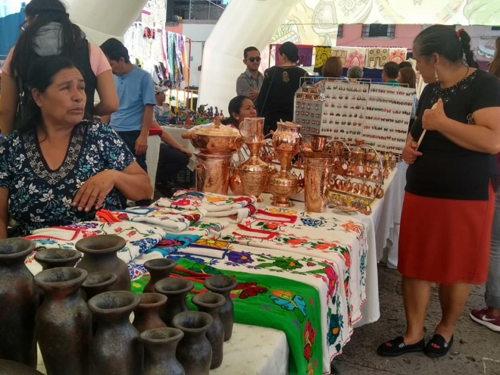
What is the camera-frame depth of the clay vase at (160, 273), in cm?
83.6
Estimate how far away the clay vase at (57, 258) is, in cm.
71.9
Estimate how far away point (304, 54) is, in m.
8.000
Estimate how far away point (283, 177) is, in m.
1.976
